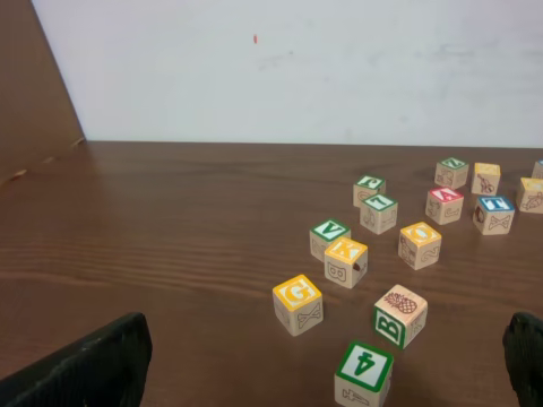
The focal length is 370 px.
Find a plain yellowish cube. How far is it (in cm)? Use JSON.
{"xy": [536, 190], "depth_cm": 41.1}
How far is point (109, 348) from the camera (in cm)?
7.8
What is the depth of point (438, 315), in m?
0.303
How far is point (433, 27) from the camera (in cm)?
51.4
